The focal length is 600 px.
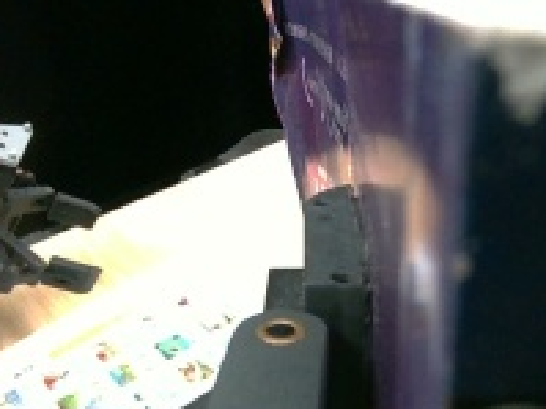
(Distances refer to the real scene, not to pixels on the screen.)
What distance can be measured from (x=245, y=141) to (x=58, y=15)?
685 millimetres

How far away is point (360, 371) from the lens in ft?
0.271

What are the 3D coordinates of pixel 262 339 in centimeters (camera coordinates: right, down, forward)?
(-0.1, 1.6, 7.2)

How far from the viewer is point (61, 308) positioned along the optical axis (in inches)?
20.48

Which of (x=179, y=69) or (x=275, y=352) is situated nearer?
(x=275, y=352)

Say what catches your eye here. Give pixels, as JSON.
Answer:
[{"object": "book", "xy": [388, 144]}]

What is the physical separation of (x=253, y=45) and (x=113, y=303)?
138.8 centimetres

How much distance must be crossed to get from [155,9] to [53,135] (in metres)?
0.407

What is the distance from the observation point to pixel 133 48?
1550 mm

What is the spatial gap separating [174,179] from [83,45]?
0.484 m

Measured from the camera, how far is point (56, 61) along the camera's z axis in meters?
1.442

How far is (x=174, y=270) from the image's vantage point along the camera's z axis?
0.544m

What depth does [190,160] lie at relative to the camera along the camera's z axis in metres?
1.808

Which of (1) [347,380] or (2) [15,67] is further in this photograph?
(2) [15,67]

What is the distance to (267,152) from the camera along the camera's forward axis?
74.2 cm

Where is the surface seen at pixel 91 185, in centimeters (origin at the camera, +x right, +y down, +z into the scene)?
(-47.5, -5.1, 162.3)

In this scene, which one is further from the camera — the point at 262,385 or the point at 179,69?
the point at 179,69

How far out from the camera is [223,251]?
1.853 ft
